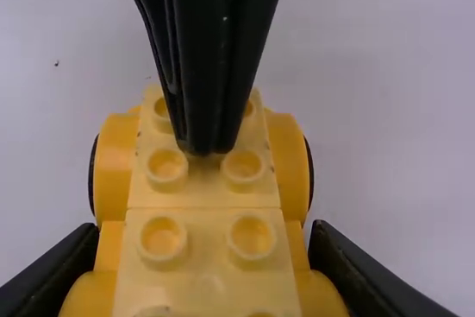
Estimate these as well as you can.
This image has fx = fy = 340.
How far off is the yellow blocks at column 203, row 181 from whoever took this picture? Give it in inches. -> 2.8 in
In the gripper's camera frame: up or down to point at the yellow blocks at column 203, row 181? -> up
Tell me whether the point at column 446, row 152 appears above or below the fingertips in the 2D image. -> above
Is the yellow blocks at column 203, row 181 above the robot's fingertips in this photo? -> yes
